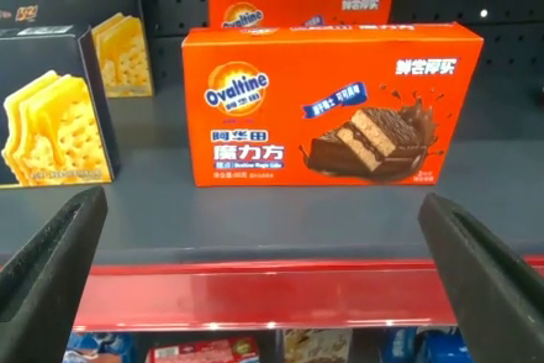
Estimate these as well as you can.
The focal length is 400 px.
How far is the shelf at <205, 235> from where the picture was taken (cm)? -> 24.9 cm
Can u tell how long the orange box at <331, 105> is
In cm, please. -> 17.2 cm
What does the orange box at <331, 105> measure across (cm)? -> 10.2 cm
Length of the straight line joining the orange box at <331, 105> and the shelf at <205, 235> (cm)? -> 11.4 cm
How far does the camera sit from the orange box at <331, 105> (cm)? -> 25.5 cm
